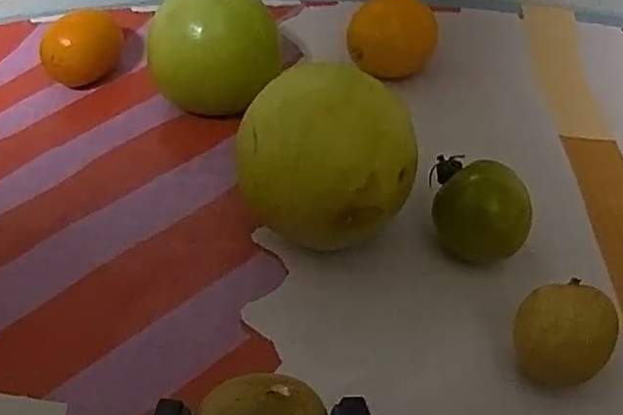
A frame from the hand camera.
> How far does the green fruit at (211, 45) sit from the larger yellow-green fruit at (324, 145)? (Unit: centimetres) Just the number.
7.3
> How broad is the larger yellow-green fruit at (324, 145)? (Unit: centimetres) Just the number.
4.8
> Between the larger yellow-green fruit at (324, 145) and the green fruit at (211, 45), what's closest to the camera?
larger yellow-green fruit
